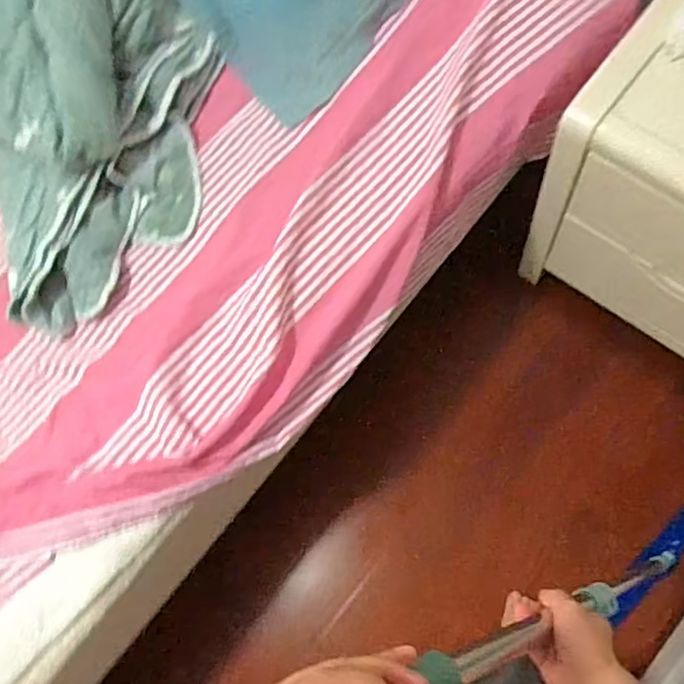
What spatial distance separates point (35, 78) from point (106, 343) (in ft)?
1.165

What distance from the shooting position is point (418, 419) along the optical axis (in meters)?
1.285

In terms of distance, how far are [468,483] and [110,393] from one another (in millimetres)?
775

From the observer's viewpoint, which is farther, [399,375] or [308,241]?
[399,375]

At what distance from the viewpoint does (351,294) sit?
879mm

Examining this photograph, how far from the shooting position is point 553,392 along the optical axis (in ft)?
4.241

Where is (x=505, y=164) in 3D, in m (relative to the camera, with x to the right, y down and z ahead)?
(0.261, -0.274, 0.973)

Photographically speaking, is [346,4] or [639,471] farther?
[639,471]

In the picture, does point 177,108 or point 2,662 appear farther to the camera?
point 177,108

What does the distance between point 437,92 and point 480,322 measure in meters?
0.540

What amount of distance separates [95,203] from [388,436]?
2.322 feet

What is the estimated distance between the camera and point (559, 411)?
50.69 inches

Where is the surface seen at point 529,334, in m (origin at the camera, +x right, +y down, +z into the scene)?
(0.412, -0.011, 1.296)

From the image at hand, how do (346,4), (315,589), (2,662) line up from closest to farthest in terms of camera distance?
(2,662) < (346,4) < (315,589)

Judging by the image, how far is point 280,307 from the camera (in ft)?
2.808

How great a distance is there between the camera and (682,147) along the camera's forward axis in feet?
2.770

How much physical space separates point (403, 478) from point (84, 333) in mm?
703

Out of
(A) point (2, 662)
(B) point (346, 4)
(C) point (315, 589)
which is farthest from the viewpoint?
(C) point (315, 589)

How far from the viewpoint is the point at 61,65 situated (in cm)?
83.4

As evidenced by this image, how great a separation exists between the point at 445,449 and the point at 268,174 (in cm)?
69.0

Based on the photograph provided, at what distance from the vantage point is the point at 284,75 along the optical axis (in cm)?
94.0

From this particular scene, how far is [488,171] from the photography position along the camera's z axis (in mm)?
944

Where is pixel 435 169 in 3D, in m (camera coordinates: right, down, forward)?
(0.135, -0.238, 0.875)
